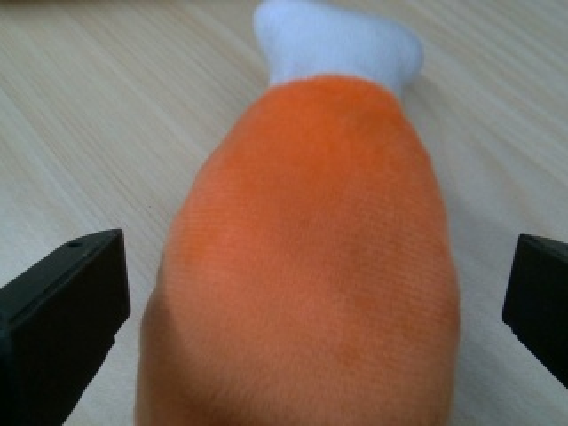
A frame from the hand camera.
pixel of the orange plush toy ... [309, 258]
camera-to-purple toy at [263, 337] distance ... not found
which nearer the point at [560, 405] or the point at [291, 290] ... the point at [291, 290]
